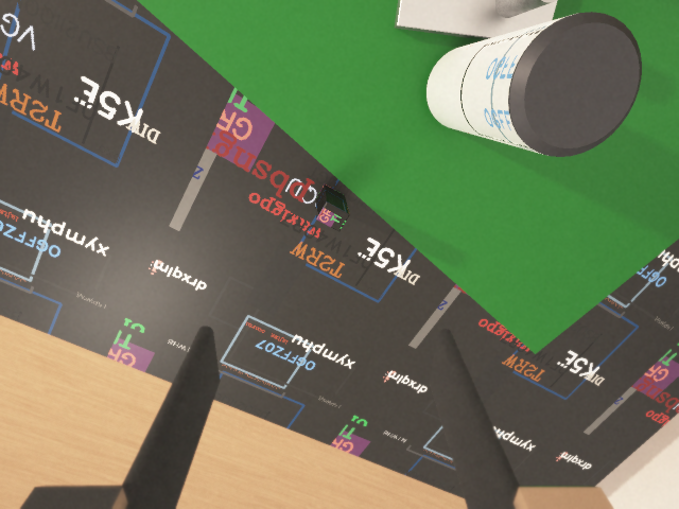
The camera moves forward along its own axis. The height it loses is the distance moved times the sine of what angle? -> Approximately 67 degrees.
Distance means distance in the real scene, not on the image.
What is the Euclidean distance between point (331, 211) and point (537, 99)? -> Approximately 132 mm.
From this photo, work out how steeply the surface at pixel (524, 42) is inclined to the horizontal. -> Approximately 89 degrees.
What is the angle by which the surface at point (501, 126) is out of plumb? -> Approximately 0 degrees.
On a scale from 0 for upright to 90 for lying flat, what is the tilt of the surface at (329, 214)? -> Approximately 90 degrees.
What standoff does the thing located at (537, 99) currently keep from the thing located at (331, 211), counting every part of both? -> Approximately 84 mm.
